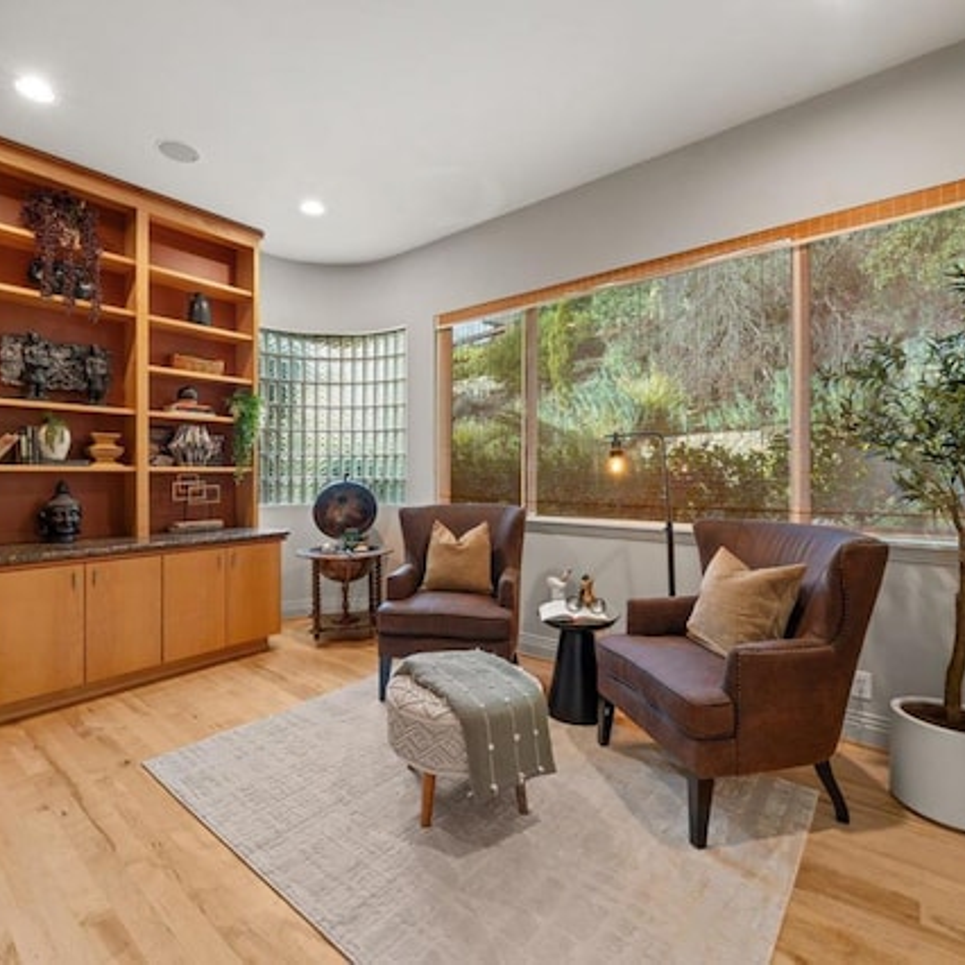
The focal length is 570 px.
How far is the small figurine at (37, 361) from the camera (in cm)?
325.2
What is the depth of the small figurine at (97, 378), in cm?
345.3
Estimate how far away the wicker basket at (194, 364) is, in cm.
392.1
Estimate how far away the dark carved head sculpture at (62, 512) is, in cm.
323.2
